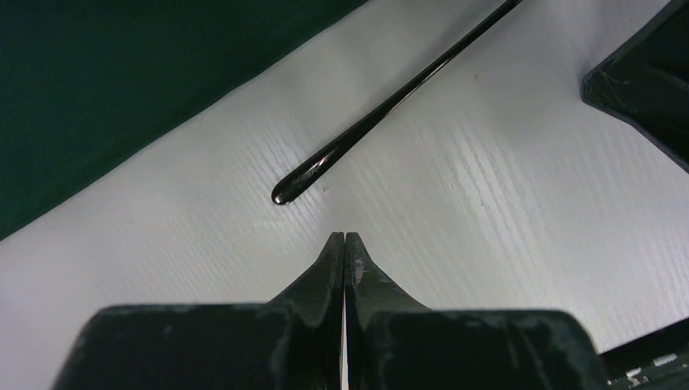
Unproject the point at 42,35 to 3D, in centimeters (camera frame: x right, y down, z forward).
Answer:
(-13.3, -7.0, 15.1)

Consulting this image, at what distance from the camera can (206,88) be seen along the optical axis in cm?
15.1

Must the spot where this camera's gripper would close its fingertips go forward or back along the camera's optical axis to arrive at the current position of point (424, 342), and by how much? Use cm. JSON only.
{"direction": "back", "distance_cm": 11.8}

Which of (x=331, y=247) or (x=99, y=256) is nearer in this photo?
(x=331, y=247)

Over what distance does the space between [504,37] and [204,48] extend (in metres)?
0.13

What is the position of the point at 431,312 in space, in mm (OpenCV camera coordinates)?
(8, 11, 33)

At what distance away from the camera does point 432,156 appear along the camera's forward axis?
0.17 metres

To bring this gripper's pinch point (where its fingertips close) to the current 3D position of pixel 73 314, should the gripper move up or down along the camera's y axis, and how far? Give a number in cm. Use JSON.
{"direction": "down", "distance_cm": 4.7}

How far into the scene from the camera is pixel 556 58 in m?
0.15

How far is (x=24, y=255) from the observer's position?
0.605 feet

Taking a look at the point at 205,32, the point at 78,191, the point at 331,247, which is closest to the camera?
the point at 331,247

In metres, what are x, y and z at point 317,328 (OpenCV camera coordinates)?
(-0.004, 0.016, 0.042)

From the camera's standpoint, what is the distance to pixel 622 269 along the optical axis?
0.17 meters

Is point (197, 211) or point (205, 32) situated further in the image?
point (197, 211)

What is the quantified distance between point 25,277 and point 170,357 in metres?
0.23

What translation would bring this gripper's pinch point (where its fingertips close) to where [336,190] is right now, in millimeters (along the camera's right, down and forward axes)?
(-4, -21, 21)

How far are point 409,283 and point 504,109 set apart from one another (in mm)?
96

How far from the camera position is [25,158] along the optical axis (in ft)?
0.54

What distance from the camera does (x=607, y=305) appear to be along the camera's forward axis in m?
0.18

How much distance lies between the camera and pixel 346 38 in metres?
0.15

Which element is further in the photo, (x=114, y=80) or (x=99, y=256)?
(x=99, y=256)

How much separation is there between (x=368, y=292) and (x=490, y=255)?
114mm

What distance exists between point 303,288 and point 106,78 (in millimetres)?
139

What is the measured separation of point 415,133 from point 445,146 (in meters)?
0.01

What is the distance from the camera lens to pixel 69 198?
6.64 inches

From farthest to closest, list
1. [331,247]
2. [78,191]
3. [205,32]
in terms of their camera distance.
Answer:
1. [78,191]
2. [205,32]
3. [331,247]

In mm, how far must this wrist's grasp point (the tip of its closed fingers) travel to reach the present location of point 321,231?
29
